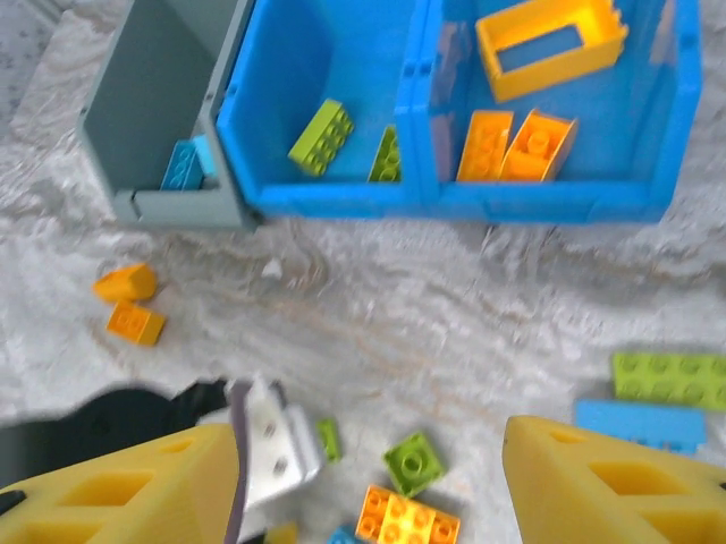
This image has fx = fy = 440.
### A vertical partition drawn in the image halfway between the long lime block at pixel (669, 380) and the small green block at pixel (414, 462) splits the picture in two. Which part holds the long lime block at pixel (669, 380): left or right?
right

### If every pixel's y is replaced by the image height minus y, which side of the long lime block at pixel (669, 380) does the small green block at pixel (414, 462) land on, left or right?
left

